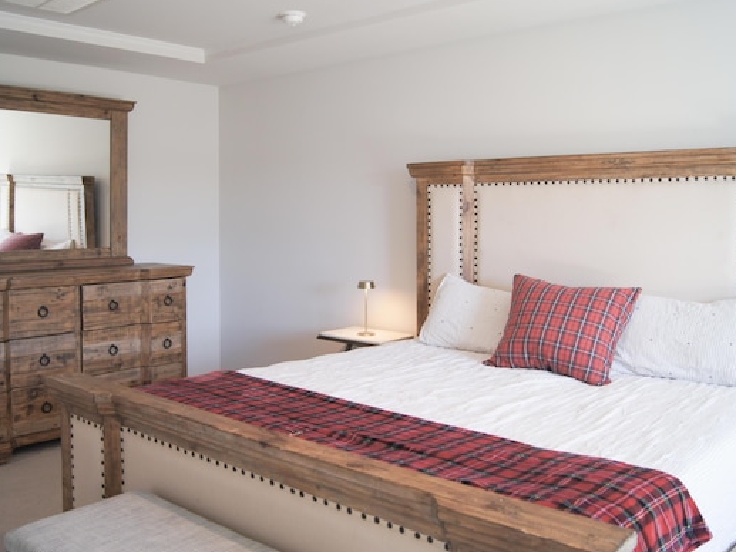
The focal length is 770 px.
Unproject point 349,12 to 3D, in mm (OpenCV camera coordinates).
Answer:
(-90, -1272, 3733)

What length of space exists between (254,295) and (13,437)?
1881 mm

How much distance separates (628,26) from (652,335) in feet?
4.62

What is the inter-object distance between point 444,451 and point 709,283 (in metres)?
1.78

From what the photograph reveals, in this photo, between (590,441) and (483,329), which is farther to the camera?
(483,329)

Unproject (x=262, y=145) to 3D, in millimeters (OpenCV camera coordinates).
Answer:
(-718, -886, 5242)

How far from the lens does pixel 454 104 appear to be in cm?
417

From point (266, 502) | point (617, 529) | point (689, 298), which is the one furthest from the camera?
point (689, 298)

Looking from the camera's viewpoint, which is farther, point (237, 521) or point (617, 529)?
point (237, 521)

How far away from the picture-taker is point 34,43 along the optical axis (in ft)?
13.5

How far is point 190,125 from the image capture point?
5.40m

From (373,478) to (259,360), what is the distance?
3.67 metres

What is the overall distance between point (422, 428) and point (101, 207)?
321cm

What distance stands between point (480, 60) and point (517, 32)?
9.6 inches

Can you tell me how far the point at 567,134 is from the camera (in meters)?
3.75

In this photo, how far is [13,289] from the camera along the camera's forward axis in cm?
400

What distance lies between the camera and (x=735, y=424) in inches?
96.6

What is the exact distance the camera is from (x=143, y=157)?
515 centimetres

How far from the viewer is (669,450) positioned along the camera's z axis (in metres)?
2.17

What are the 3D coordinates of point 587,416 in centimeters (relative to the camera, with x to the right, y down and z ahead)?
(71, 46, 254)

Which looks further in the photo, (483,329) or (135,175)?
(135,175)

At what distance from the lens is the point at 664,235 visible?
3416 millimetres

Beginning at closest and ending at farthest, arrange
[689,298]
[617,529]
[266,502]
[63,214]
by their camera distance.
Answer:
[617,529], [266,502], [689,298], [63,214]
